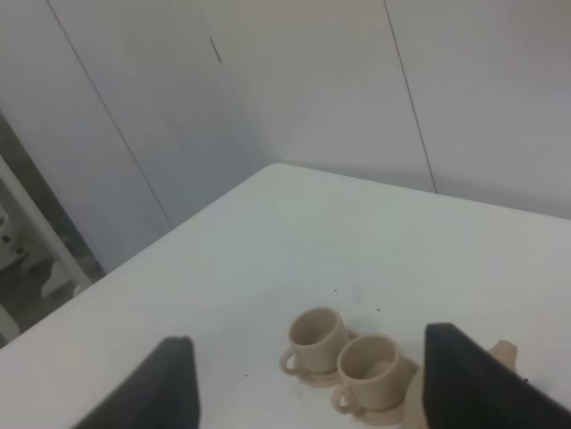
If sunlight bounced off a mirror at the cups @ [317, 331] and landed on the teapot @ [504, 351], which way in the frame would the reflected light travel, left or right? right
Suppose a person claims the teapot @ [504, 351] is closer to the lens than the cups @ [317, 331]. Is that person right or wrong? right
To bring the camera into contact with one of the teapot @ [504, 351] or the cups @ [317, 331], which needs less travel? the teapot
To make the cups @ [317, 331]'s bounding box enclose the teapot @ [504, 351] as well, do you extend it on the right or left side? right
